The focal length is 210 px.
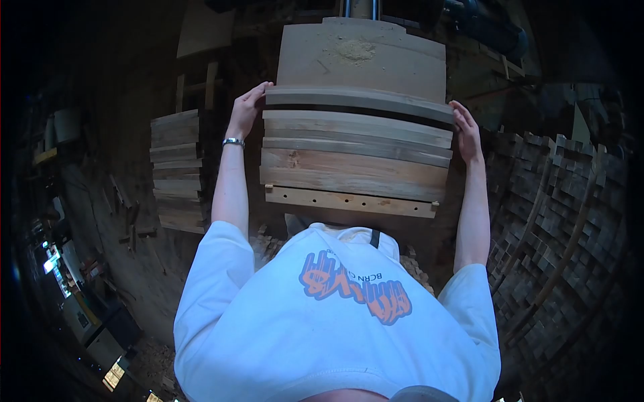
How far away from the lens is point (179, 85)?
39.12 inches

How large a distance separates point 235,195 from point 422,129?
1.443 feet

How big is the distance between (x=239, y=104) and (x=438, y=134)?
18.48 inches

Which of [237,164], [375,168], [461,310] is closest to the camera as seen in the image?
[461,310]

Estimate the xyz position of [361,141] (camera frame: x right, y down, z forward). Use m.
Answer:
(0.080, -0.142, 0.453)

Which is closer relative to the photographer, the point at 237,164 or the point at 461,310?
the point at 461,310

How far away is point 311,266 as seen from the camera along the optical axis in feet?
1.005

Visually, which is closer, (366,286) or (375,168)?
(366,286)

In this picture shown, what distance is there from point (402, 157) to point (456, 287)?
1.027 feet

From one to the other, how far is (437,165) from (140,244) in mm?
2791

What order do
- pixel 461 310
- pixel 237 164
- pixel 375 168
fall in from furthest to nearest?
pixel 375 168 → pixel 237 164 → pixel 461 310

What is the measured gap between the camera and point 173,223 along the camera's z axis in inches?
41.28

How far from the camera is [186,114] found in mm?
873

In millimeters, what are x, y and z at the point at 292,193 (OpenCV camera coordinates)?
(-86, -24, 510)

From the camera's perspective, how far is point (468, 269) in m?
0.310

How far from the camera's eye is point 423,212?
1.619 ft

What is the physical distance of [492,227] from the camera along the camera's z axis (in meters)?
0.871

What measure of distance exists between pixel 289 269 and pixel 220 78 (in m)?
1.281

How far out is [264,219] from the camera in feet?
4.707

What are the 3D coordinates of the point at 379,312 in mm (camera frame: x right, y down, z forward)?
(75, 154, 254)

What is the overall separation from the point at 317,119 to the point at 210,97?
3.370 feet

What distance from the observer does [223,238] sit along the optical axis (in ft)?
1.037
